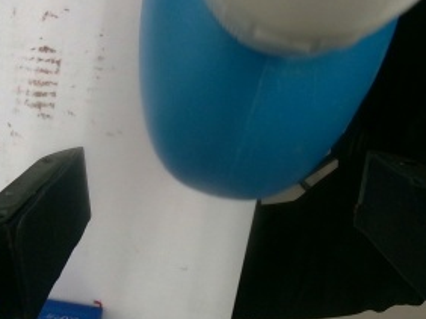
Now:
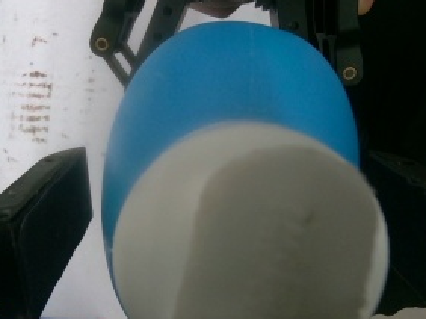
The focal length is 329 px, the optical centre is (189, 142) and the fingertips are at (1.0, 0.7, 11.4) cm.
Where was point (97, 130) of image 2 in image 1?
[104, 110]
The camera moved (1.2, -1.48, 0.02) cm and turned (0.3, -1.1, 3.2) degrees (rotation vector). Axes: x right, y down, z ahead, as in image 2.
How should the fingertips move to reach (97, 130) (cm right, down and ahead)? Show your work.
Match in image 1: (104, 110)
Lens distortion: small
Without the rotation = (104, 110) rotated by (-0.3, 1.1, -3.2) degrees = (109, 116)
Disparity in y = 116 - 130 = -14 px
Pixels from centre = 116 - 142 = -26 px
Depth = (focal length × move down - pixels from centre × move ahead) / disparity = (329 × (-1.48) - (-26) × 0.02) / (-14) = (-486.92 - (-0.52)) / (-14) = -486.4 / (-14) = 34.7 cm
Right of the camera = (x - centre x) × depth / focal length = (97 - 189) × 34.7 / 329 = -9.7 cm
Down from the camera = (y - centre y) × depth / focal length = (130 - 142) × 34.7 / 329 = -1.3 cm
Offset = (right, down, depth) - fingertips = (-9.7, -1.3, 34.7) - (1.0, 0.7, 11.4) = (-10.7, -2.0, 23.3) cm
Would closing now pinch that exact spot? no
